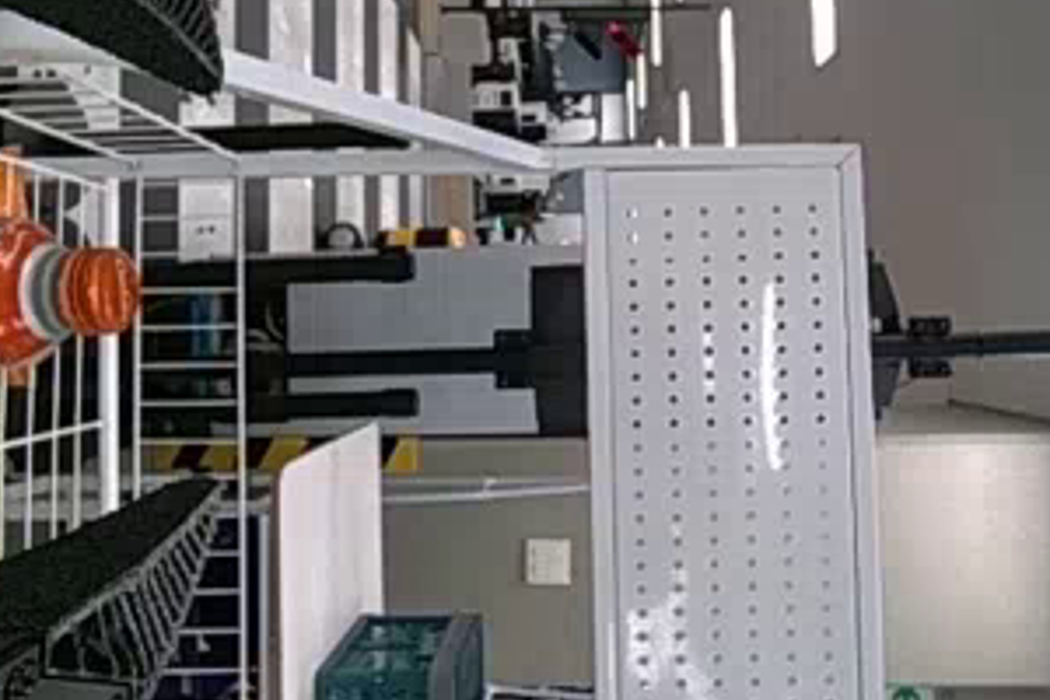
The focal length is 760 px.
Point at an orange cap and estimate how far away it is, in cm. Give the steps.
Location: (96, 285)
Edge pixels: (99, 250), (99, 334)
Span in the image = 334 - 250 = 84 px
Physical span ≈ 3.5 cm
Distance from the camera = focal length * physical span / span in the image = 760 * 3.5 / 84 = 31.7 cm
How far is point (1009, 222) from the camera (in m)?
2.48
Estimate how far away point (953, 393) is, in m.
2.70
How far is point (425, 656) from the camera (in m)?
1.39
